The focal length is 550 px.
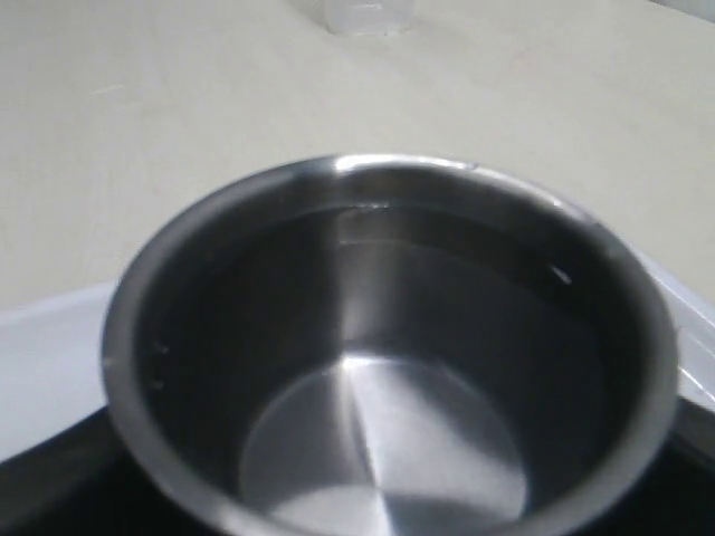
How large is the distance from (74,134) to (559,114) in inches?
9.84

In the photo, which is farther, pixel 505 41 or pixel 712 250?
pixel 505 41

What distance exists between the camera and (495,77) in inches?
13.02

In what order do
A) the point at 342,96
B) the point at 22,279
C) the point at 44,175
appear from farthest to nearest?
the point at 342,96
the point at 44,175
the point at 22,279

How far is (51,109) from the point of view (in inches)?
11.83

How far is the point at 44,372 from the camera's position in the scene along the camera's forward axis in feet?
0.54

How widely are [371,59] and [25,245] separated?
0.755 feet

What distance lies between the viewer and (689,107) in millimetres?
299

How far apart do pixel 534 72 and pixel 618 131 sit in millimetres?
78

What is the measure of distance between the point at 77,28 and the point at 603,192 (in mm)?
374

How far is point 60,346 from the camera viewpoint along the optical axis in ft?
0.57

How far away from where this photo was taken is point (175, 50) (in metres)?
0.37

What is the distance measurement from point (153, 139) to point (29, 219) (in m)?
0.07

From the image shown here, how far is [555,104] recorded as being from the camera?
11.92 inches

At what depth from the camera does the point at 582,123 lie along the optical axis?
0.29m

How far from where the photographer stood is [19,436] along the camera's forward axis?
0.15m

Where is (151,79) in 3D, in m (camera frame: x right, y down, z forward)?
(-0.123, -0.100, 0.332)

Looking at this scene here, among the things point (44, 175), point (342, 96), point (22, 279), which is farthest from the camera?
point (342, 96)

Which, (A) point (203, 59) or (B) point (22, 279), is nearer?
(B) point (22, 279)

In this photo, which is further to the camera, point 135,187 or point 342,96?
point 342,96

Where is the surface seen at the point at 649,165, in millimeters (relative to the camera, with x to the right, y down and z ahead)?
(134, -38, 254)

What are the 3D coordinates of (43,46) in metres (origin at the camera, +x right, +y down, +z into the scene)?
(-0.211, -0.136, 0.374)

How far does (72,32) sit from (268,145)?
22.4 centimetres
